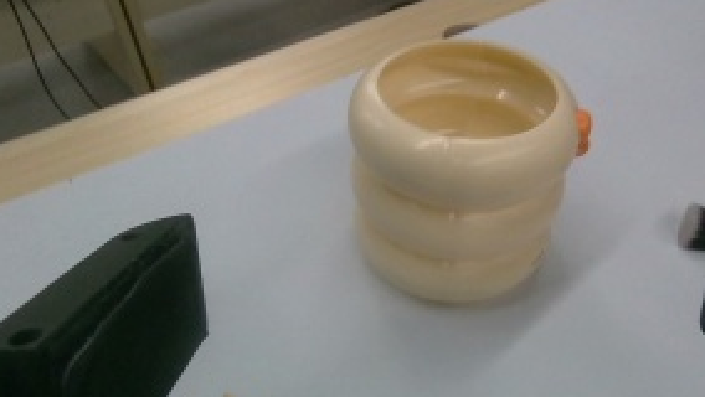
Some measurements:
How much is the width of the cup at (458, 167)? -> I'd estimate 100 mm.
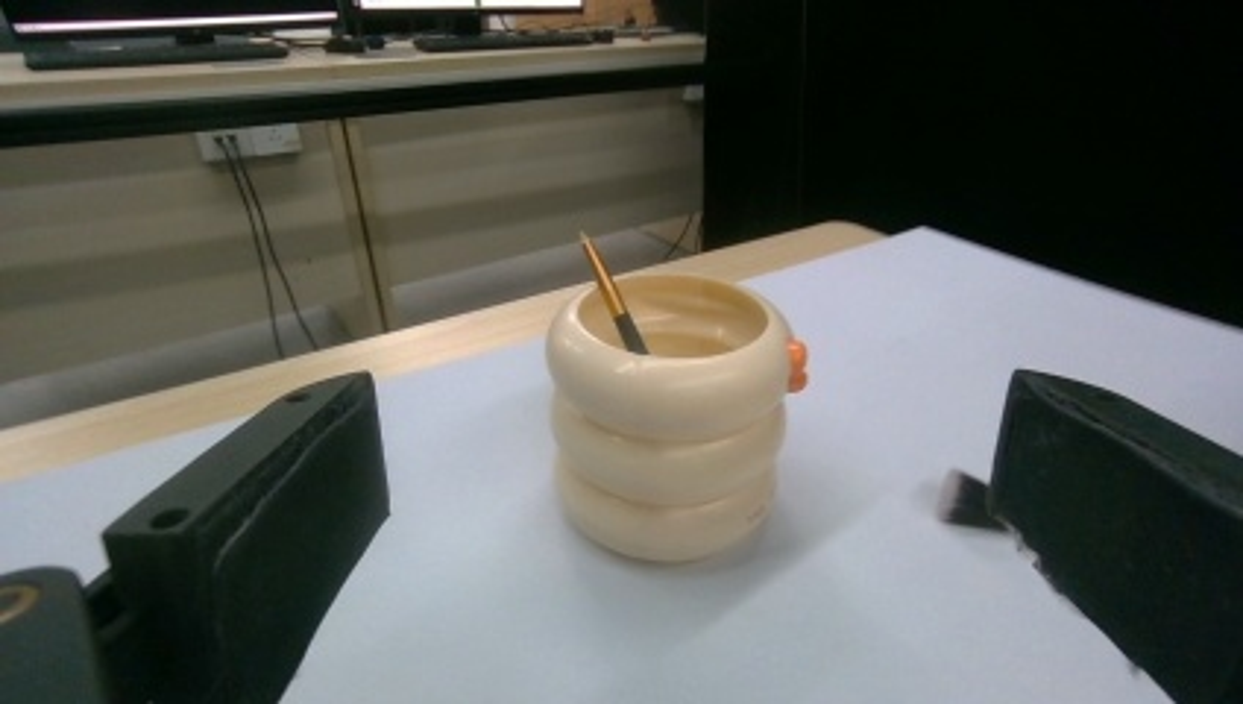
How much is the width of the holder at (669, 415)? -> I'd estimate 92 mm.
